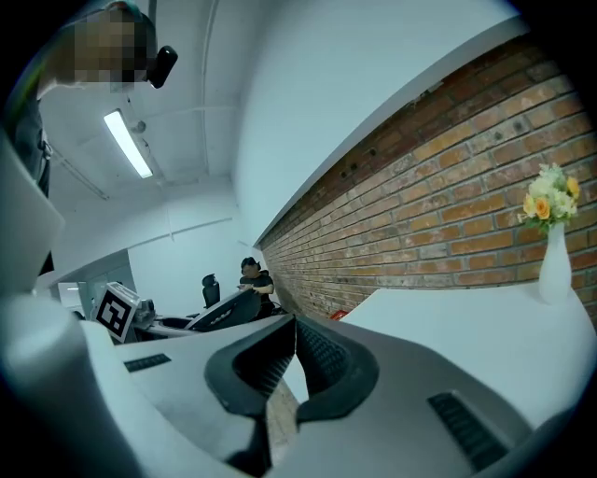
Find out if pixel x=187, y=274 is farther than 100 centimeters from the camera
Yes.
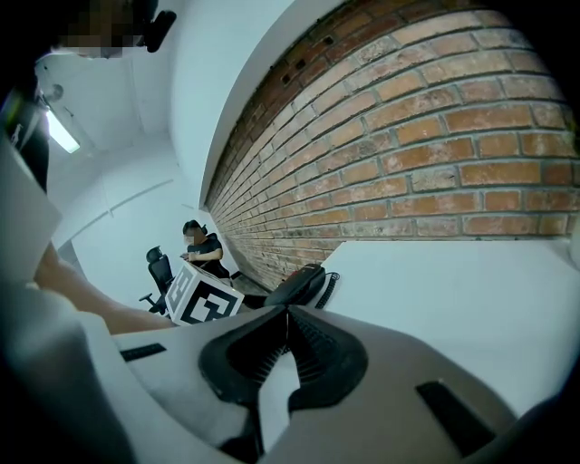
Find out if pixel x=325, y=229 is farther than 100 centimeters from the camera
No.
